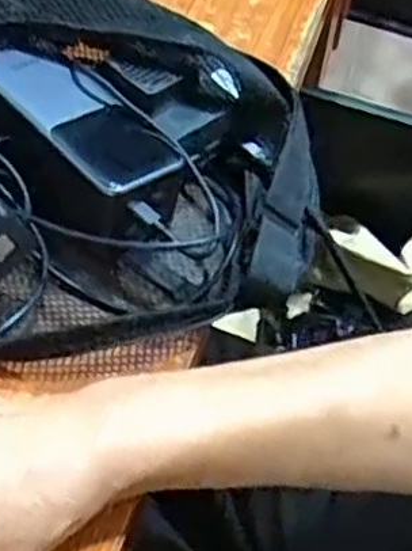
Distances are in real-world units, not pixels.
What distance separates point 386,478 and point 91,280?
0.571ft

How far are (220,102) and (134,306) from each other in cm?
12.1

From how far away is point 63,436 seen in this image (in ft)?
1.058

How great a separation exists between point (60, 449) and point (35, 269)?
131 millimetres

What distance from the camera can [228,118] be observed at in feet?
1.478

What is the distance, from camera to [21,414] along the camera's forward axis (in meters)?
0.324

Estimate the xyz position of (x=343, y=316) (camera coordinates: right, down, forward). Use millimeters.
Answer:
(176, 51, 1069)

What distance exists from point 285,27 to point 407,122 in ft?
1.379

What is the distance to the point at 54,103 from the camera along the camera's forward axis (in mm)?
430

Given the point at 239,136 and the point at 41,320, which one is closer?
the point at 41,320

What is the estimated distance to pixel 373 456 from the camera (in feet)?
1.153

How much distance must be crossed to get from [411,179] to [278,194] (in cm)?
62.3

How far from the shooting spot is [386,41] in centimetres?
152.3

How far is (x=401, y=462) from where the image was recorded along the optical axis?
1.151 feet

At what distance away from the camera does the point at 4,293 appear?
422 millimetres

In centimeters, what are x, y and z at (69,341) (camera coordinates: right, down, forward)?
(-6.2, 3.0, 38.1)

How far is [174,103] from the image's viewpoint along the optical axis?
1.453 feet

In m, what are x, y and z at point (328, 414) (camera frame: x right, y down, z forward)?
(0.050, 0.056, 0.346)

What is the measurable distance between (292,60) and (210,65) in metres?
0.106
